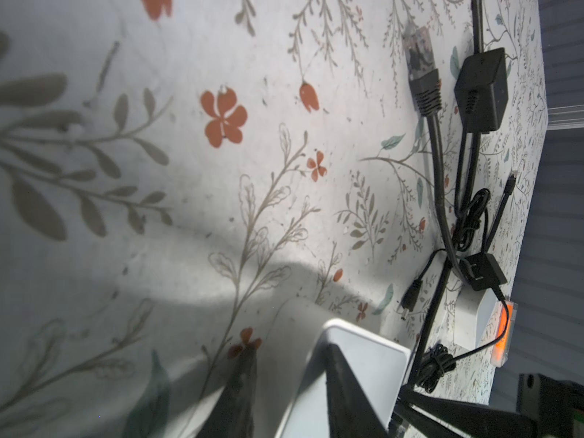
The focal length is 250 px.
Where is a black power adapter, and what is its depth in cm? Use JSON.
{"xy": [481, 84], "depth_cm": 18.7}
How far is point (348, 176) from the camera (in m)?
0.125
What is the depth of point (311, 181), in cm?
10.9
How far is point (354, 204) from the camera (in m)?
0.131
